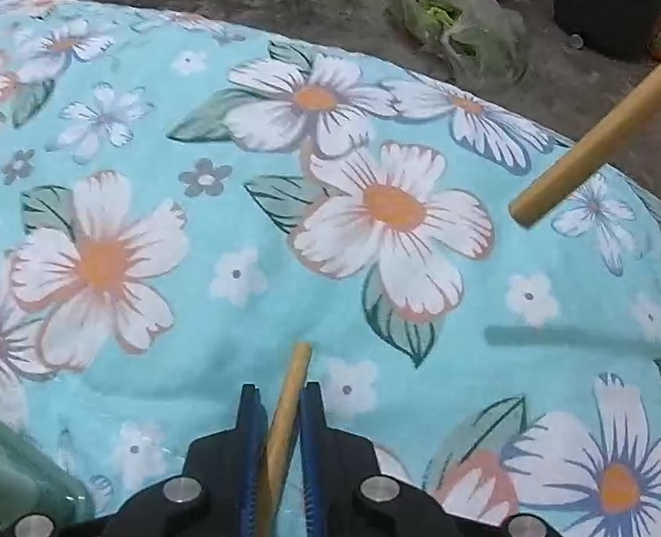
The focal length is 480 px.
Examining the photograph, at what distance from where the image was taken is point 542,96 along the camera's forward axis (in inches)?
40.98

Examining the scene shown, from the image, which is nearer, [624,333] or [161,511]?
[161,511]

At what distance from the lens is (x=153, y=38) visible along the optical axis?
0.21 m

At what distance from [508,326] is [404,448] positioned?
47 mm

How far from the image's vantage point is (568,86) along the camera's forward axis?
1.09m

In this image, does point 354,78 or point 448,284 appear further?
point 354,78

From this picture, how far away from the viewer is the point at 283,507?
0.336 ft

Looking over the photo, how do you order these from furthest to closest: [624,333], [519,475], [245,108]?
1. [245,108]
2. [624,333]
3. [519,475]

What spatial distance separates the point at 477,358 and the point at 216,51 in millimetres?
174

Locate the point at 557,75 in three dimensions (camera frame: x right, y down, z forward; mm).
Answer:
(622, -516, 1110)

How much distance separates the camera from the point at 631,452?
11.2 centimetres

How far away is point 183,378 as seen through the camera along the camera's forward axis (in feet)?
0.39

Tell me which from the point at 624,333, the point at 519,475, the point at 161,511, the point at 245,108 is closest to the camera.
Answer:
the point at 161,511

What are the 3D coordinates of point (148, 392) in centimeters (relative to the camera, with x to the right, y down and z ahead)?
(-4.8, 3.3, 11.7)

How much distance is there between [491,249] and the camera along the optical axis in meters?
0.15

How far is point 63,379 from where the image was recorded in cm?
11.9

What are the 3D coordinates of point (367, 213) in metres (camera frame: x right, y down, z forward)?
(0.012, -0.017, 0.151)

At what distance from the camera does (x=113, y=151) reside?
16.5 centimetres

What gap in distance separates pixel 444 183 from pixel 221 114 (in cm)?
8.9

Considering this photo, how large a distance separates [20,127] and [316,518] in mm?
199

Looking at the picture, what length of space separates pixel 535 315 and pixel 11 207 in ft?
0.61

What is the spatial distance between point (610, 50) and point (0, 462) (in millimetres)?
1643
